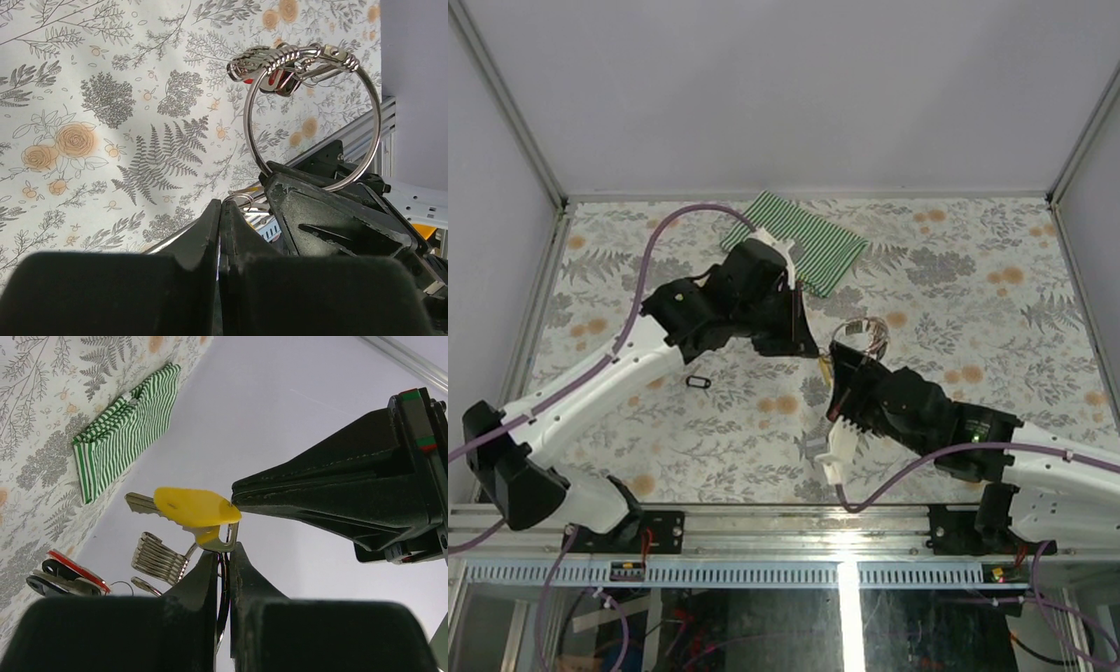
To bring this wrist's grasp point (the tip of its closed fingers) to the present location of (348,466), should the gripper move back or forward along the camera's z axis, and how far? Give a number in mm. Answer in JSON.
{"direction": "back", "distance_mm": 28}

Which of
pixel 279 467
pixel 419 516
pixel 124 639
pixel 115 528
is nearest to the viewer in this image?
pixel 124 639

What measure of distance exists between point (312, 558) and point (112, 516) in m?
0.53

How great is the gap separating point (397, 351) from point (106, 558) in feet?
3.06

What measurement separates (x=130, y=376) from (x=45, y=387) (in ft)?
0.55

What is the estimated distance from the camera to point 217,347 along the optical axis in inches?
28.11

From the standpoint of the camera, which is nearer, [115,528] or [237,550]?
[237,550]

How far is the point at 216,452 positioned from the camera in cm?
71.2

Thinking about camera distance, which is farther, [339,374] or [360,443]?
[339,374]

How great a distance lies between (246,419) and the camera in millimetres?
716

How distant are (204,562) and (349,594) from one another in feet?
2.40

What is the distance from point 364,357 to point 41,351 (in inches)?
30.11

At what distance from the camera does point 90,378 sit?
13.85 inches

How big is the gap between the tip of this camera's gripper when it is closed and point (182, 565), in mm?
59

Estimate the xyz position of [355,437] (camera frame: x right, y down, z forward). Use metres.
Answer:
(0.058, -0.032, 0.123)

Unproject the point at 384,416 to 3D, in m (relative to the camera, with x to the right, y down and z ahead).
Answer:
(0.071, -0.040, 0.121)

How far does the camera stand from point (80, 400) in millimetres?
358

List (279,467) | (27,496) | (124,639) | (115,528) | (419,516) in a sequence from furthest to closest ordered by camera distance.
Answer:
(115,528) → (27,496) → (279,467) → (419,516) → (124,639)

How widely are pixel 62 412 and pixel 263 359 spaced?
1.831 ft

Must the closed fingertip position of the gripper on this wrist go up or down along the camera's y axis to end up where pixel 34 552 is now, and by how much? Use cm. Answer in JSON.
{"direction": "down", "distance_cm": 5.8}

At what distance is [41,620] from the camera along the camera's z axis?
3.2cm

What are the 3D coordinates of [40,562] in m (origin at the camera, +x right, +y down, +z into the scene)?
(-0.346, 0.103, 0.503)

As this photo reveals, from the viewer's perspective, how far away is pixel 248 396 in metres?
0.72

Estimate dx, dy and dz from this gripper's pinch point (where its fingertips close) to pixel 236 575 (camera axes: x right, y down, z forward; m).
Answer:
(0.004, 0.004, -0.057)

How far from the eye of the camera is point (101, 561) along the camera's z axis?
69.8 cm

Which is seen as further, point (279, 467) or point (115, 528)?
point (115, 528)

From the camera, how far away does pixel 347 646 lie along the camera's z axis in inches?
1.20
